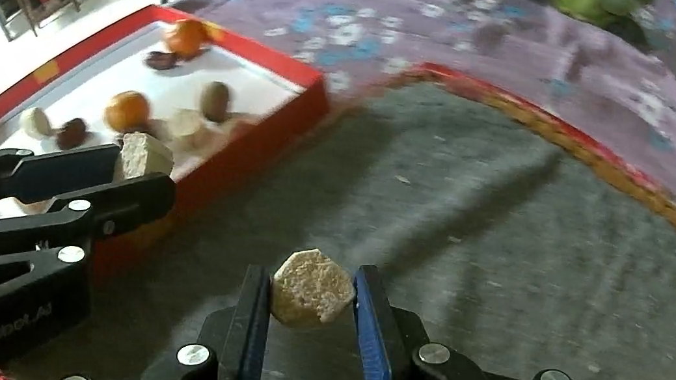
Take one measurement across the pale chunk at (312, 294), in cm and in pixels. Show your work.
True size ≈ 2.3 cm
Endpoints: (312, 250), (312, 325)
Size in the image = 325 - 250 = 75 px
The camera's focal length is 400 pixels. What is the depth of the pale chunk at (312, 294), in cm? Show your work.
Distance from the camera = focal length * true size / size in the image = 400 * 2.3 / 75 = 12.3 cm
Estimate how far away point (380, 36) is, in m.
0.311
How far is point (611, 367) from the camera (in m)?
0.129
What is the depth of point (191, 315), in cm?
17.6
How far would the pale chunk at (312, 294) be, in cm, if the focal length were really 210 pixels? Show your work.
Distance from the camera = focal length * true size / size in the image = 210 * 2.3 / 75 = 6.4 cm
